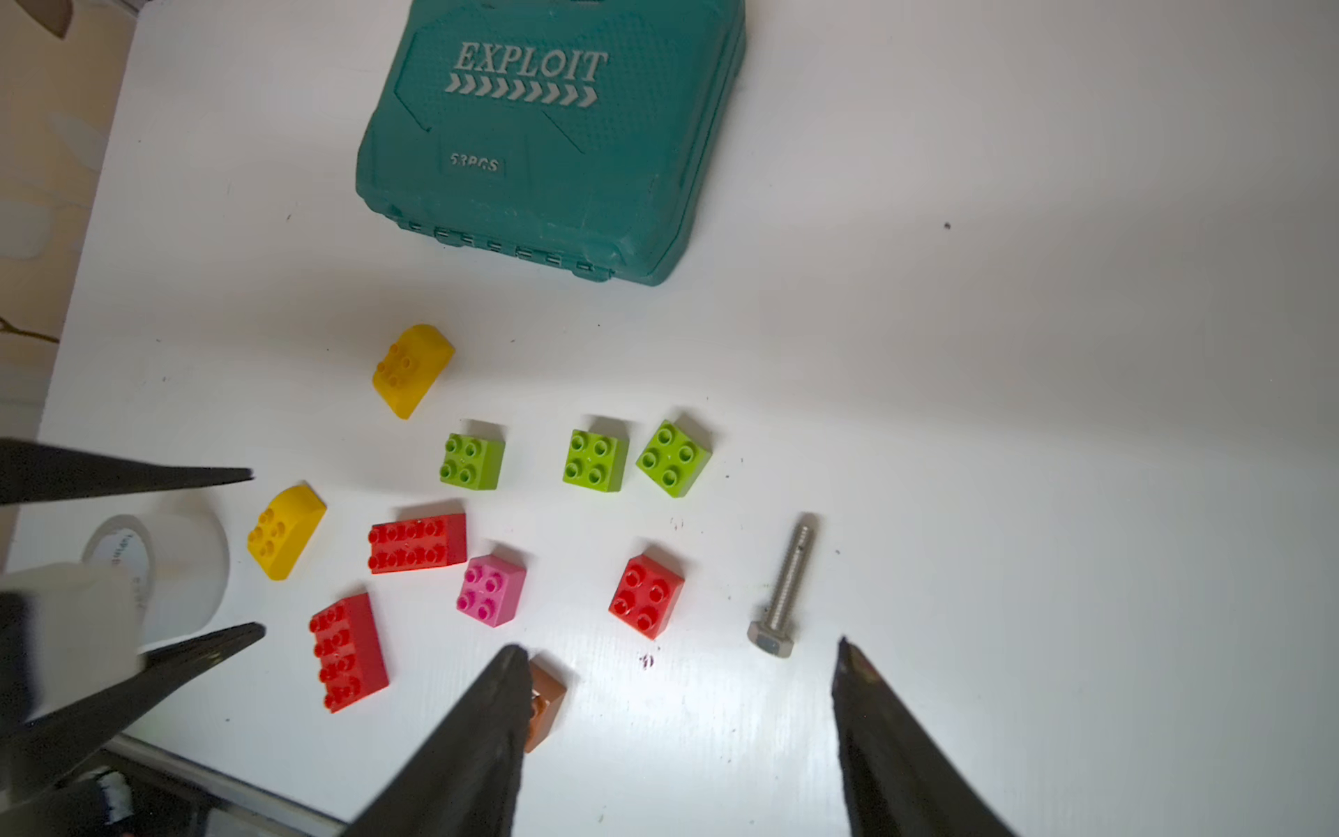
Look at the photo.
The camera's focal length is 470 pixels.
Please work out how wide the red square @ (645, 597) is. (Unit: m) Approx. 0.034 m
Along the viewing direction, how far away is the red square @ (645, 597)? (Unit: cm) Approx. 26.8 cm
